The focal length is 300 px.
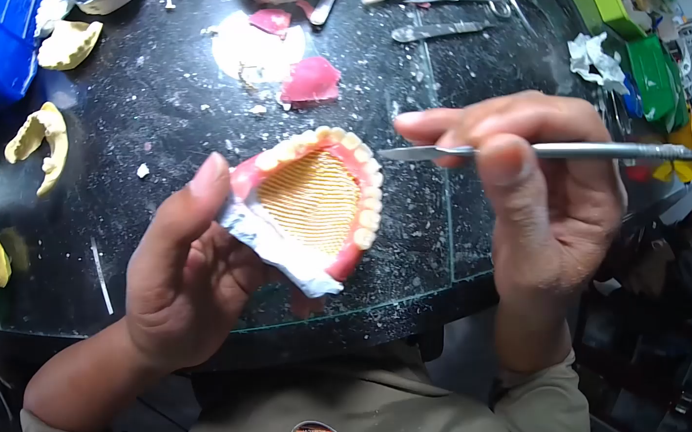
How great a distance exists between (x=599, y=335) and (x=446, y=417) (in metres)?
1.890

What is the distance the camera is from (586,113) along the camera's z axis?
0.072 meters

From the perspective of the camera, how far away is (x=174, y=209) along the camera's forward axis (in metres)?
0.089

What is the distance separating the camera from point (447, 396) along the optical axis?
266 mm

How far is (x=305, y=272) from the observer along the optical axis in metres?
0.106

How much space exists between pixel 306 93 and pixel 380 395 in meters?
0.289

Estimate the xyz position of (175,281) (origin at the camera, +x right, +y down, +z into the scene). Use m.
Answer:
(-0.064, 0.025, 0.099)

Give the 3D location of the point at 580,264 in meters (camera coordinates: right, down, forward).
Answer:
(0.096, 0.020, 0.094)

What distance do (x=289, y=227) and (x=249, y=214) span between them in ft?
0.066

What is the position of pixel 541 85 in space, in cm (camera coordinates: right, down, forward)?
(20.9, -13.7, 24.8)

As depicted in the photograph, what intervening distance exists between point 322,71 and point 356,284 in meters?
0.150

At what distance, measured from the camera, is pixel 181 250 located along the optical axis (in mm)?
93

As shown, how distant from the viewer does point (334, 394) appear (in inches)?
10.21

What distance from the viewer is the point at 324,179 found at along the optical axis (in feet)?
0.453

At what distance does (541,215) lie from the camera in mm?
88

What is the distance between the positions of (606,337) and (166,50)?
7.097 feet

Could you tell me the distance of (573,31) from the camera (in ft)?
0.860
